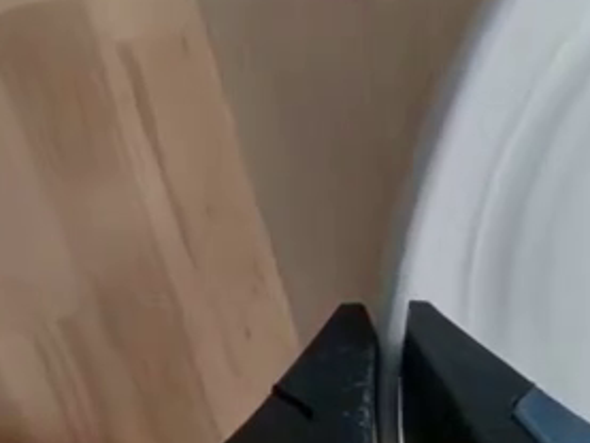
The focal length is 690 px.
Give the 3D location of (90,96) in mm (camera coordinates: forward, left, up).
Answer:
(263, 77, 47)

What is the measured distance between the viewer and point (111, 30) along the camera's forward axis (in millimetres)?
257

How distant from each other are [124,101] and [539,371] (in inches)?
7.53

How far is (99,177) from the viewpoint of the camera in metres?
0.273

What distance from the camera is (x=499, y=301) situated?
121 millimetres

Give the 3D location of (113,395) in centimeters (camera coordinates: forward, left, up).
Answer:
(30.1, 7.8, -7.5)

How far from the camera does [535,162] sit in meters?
0.115

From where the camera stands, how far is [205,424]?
312 mm

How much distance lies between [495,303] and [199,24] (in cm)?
18.1

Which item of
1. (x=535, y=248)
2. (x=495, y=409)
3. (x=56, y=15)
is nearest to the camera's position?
(x=495, y=409)

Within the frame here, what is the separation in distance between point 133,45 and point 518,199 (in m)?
0.185

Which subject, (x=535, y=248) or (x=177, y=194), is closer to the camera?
(x=535, y=248)

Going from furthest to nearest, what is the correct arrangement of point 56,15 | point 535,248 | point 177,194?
point 177,194, point 56,15, point 535,248

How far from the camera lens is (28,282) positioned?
0.281m

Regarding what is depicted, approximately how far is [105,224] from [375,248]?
17.2 centimetres

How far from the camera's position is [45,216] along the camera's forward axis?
27.4cm

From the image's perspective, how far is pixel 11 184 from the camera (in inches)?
10.56

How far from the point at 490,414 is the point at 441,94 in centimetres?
5.9

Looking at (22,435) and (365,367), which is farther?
(22,435)

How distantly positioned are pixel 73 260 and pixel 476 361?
0.227 meters

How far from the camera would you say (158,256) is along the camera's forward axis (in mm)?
286

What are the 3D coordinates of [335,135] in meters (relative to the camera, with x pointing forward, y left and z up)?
(0.126, -0.007, 0.016)

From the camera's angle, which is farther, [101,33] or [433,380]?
[101,33]
